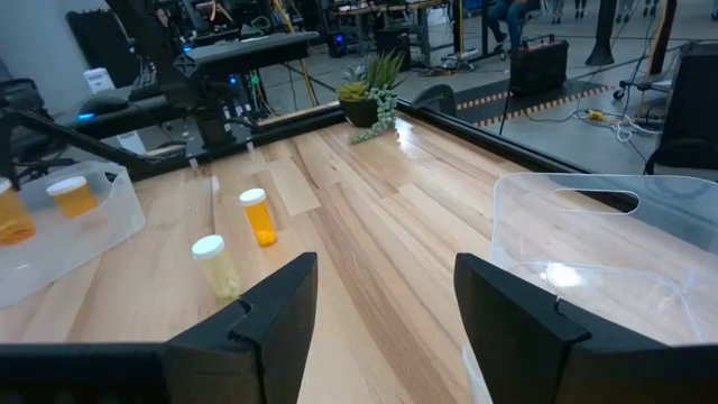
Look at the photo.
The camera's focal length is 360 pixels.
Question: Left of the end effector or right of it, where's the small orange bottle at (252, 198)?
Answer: Left

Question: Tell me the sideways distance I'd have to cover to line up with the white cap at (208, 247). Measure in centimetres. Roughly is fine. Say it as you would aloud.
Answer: Fourteen centimetres to the left

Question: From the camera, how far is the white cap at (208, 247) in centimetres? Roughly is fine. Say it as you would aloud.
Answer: Thirty centimetres

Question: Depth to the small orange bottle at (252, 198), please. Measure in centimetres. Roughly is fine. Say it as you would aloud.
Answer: Thirty-seven centimetres

